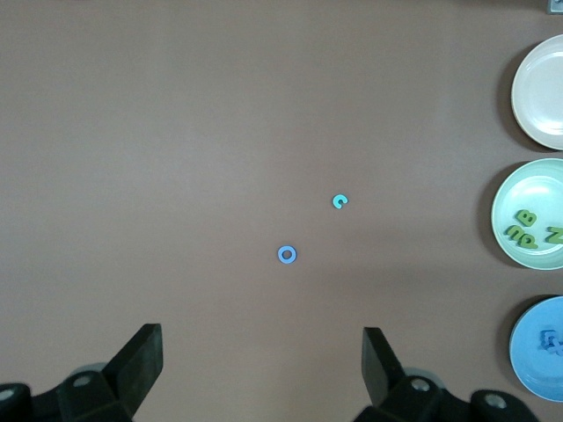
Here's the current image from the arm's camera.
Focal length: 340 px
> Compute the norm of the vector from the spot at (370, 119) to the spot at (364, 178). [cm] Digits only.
10.8
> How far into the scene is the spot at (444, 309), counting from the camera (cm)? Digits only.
63.4
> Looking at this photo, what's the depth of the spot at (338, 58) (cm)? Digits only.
60.8
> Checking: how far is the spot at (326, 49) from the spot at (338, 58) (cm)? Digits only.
2.6
